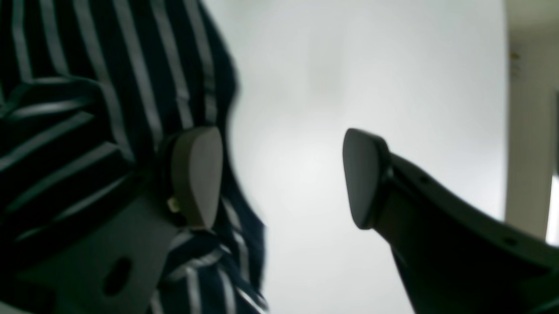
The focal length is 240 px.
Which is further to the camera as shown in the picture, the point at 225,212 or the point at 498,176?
the point at 498,176

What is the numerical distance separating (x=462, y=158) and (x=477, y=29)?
0.567 ft

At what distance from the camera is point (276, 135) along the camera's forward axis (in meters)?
0.237

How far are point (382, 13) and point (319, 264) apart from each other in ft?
0.935

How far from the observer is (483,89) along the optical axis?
0.323m

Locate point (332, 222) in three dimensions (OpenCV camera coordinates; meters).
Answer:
(0.057, 0.072, 0.264)

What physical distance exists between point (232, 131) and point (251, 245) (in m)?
0.111

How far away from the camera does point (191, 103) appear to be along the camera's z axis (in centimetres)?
20.2

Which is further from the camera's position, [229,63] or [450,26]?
[450,26]

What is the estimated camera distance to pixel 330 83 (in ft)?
0.819

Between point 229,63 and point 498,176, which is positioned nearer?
point 229,63

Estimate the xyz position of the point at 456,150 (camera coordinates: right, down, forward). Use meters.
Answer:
(0.232, -0.009, 0.315)

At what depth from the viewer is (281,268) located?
0.248 metres

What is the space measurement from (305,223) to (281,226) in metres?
0.027

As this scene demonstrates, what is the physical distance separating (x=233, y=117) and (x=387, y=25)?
7.93 inches

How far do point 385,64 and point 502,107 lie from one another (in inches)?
8.39

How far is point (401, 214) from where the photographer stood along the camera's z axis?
74 mm

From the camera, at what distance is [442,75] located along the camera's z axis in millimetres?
298

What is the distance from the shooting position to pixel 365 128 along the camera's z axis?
267mm

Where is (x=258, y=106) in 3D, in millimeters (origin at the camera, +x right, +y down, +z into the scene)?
(-21, -49, 230)

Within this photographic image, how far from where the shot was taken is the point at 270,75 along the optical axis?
0.755 ft
